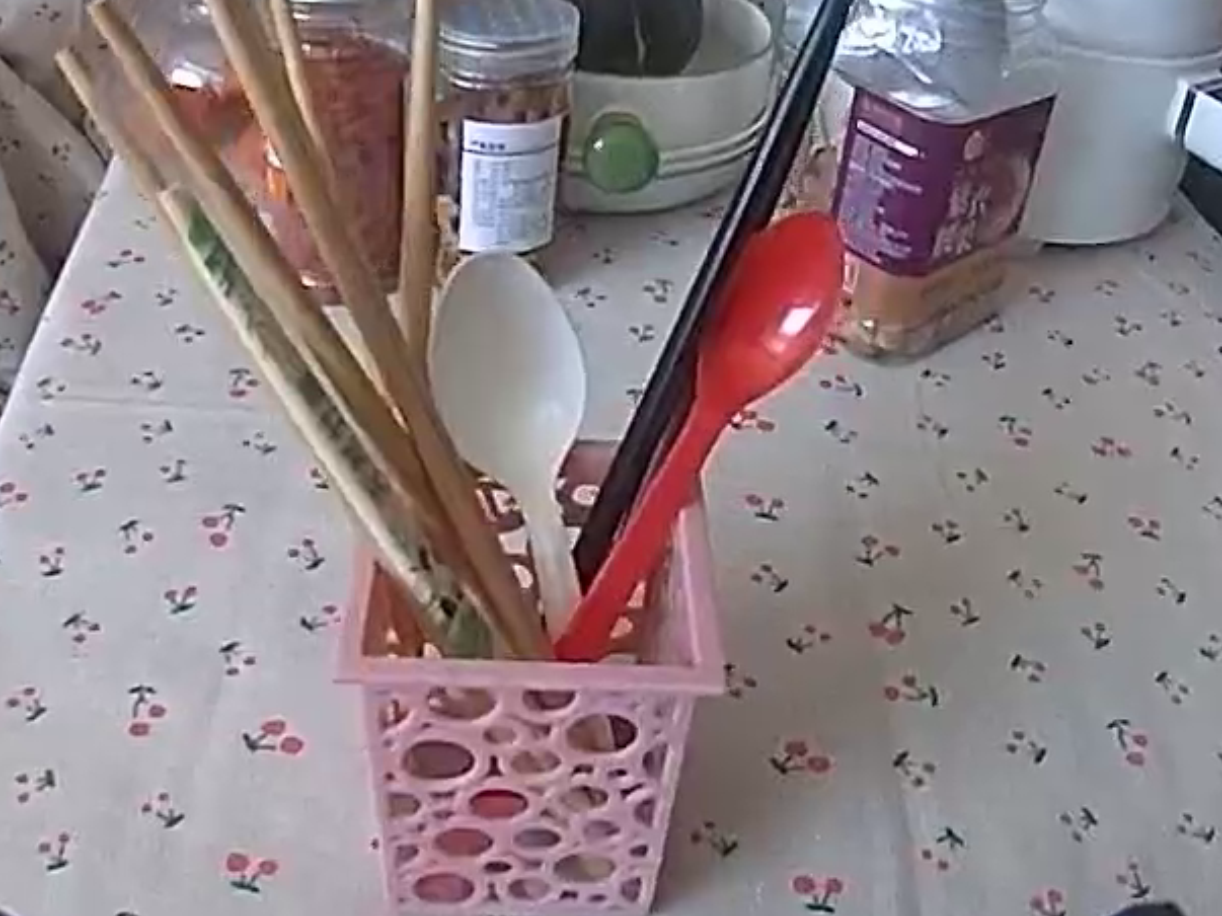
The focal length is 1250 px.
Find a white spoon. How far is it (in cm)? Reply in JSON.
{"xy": [503, 339], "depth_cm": 27.3}
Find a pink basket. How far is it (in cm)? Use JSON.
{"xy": [525, 789], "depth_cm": 27.2}
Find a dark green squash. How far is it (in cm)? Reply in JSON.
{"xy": [637, 1], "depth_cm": 51.3}
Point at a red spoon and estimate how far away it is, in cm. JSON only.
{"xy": [773, 313], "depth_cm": 26.7}
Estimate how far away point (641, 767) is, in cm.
26.6
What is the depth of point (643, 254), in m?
0.54
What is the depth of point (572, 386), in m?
0.28
